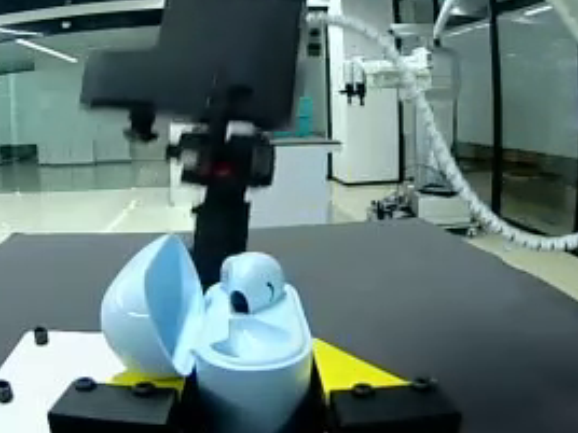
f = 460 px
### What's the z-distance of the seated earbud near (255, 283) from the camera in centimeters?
around 11 centimeters

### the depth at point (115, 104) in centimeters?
around 20 centimeters

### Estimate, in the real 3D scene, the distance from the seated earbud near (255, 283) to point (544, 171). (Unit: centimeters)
around 341 centimeters

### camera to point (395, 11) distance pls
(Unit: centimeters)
around 455 centimeters

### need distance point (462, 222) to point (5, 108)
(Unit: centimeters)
around 496 centimeters

